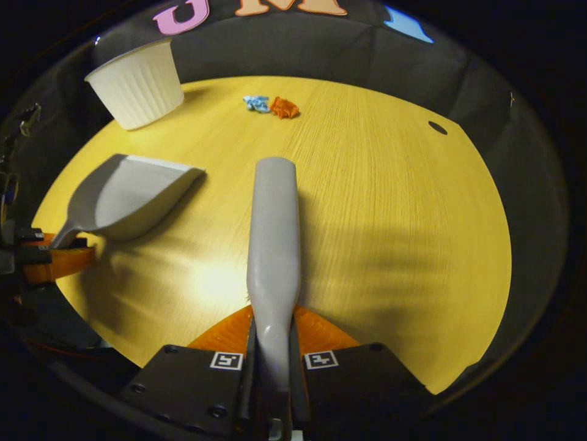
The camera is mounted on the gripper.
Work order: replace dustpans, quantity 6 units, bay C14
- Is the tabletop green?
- No, the tabletop is yellow.
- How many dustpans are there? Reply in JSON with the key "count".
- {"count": 1}
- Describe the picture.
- A gripper holds a grey handle over a yellow table with a grey dustpan, a white bin and small blue and orange crumpled scraps on it.
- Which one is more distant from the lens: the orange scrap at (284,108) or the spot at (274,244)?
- the orange scrap
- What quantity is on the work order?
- 6 units
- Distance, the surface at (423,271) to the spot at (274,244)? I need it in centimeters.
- about 16.9 cm
